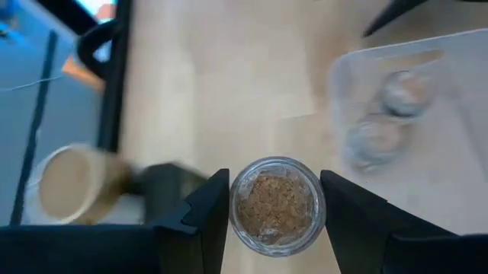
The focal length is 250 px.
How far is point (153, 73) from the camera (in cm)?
33.0
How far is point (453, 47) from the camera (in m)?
0.261
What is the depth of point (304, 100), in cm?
27.6
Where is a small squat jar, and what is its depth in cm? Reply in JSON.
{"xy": [277, 205], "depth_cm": 8.7}
